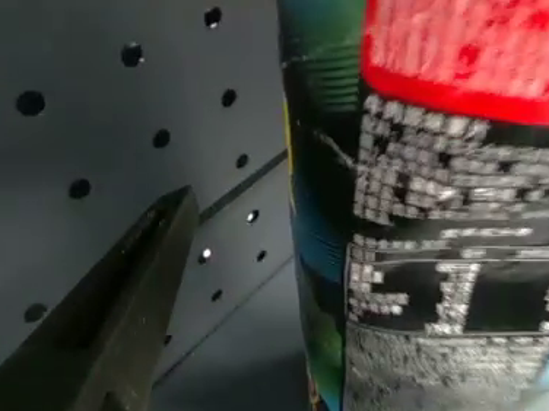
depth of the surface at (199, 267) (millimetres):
163
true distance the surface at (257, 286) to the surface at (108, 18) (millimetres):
114
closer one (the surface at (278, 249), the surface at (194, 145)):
surface at (194, 145)
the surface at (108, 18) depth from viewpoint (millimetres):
104
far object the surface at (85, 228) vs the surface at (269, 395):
surface at (269, 395)
